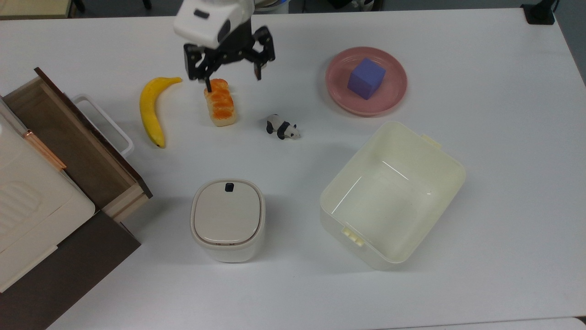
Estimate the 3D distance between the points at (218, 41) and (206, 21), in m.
0.03
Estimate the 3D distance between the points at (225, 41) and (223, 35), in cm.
5.4
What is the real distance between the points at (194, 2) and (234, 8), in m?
0.05
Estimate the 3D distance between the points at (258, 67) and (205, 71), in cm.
9.5
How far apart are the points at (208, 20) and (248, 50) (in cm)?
14.3
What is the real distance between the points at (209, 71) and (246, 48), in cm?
7.2
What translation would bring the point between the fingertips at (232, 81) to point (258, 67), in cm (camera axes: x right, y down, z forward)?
4.9, -2.0, -2.5
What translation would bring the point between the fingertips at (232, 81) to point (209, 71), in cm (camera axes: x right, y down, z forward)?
-2.9, -0.4, -6.2
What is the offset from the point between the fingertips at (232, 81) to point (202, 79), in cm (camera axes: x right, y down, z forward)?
-4.4, 0.6, -5.3
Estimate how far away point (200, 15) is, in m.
0.54
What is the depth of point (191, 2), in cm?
54.1
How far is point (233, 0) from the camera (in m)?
0.54
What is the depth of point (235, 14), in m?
0.55
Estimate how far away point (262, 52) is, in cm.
71.0
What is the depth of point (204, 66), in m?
0.69
